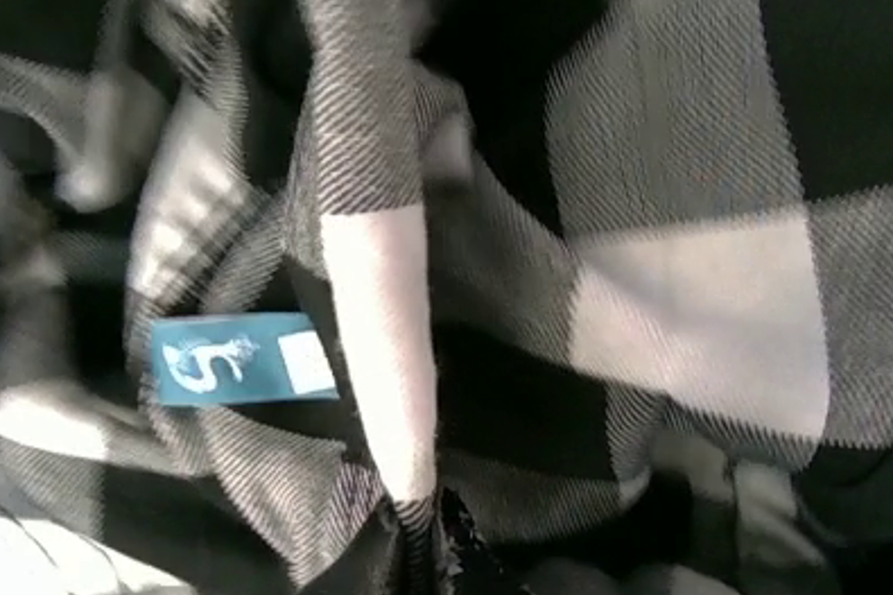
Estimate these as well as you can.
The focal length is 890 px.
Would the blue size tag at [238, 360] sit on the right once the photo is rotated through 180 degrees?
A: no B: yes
B
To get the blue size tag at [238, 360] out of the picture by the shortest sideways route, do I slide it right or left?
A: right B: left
B
